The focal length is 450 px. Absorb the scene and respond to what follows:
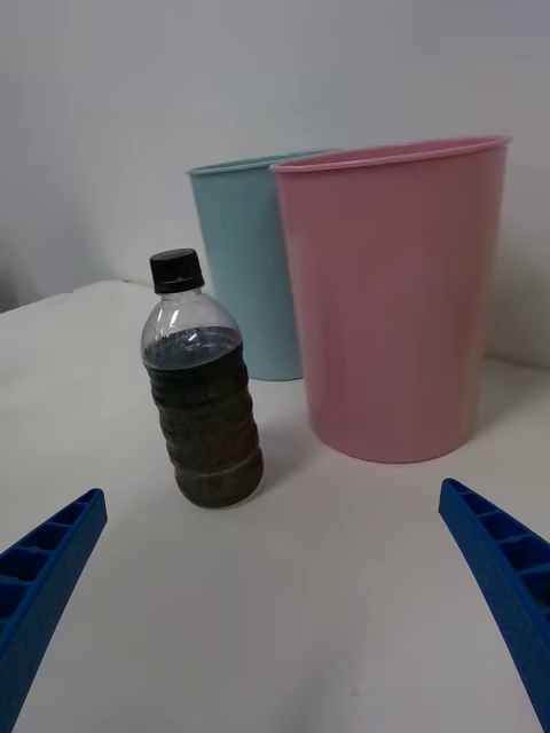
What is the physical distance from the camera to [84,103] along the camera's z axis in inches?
32.16

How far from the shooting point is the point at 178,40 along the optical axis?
1.982ft

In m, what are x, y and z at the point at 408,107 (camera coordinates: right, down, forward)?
(0.136, -0.259, 0.439)

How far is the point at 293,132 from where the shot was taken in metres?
0.541

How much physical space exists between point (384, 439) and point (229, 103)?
493mm

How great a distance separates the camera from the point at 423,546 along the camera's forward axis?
0.281 m

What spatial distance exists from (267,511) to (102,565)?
0.117m

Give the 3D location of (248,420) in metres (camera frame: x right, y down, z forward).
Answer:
(-0.016, 0.036, 0.320)

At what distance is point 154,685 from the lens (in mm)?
227

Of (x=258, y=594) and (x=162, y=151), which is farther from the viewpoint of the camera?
(x=162, y=151)

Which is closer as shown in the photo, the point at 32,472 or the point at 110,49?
the point at 32,472

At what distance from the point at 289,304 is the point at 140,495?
0.225 metres

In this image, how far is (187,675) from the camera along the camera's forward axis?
230 mm

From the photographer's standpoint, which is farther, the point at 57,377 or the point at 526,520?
the point at 57,377

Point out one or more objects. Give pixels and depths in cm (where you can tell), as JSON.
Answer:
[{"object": "light blue bin", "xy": [248, 269], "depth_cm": 44.3}, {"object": "small clear PET bottle", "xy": [202, 396]}, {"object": "pink bin", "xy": [395, 299], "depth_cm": 29.1}]

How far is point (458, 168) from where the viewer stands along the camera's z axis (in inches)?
9.91

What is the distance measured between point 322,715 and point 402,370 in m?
0.205

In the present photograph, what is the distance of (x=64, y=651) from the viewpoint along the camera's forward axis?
0.250m
